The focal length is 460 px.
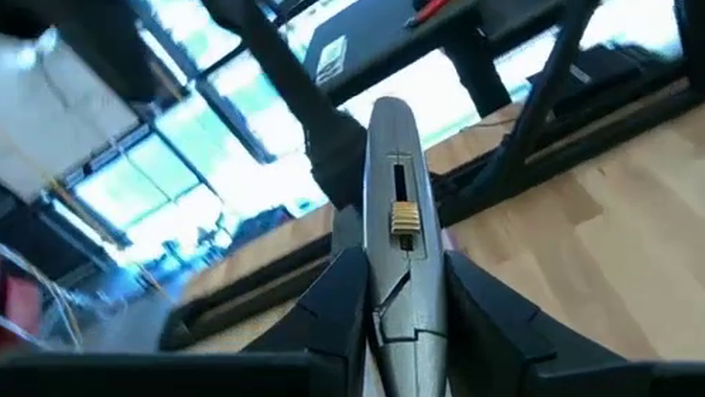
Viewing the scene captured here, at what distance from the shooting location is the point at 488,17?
0.831 m

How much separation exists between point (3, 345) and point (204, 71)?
234.2cm

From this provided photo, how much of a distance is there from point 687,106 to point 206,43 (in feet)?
8.762

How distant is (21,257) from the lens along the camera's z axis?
3.277m

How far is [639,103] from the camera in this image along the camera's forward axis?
47.0 centimetres

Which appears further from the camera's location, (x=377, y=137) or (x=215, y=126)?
(x=215, y=126)

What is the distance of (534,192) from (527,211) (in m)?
0.027

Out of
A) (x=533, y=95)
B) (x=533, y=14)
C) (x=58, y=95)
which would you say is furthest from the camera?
(x=58, y=95)

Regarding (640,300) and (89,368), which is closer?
(89,368)

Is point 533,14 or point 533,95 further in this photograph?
point 533,14

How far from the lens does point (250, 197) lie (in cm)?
324.0

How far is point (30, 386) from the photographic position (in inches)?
1.40

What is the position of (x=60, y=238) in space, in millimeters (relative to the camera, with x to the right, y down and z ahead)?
(-2089, 282, 3267)

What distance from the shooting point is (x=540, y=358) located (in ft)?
0.196

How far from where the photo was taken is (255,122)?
116.70 inches

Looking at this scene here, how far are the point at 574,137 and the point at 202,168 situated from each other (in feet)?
9.639

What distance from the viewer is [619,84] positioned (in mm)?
499

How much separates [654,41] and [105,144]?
3085 mm

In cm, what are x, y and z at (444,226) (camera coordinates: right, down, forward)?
(10.5, 3.2, 52.3)

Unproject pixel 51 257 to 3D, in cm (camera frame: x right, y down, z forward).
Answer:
(-219.2, 43.1, 333.2)

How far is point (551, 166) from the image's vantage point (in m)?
0.482

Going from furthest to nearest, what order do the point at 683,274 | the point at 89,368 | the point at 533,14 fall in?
the point at 533,14 > the point at 683,274 > the point at 89,368

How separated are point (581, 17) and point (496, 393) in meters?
0.411
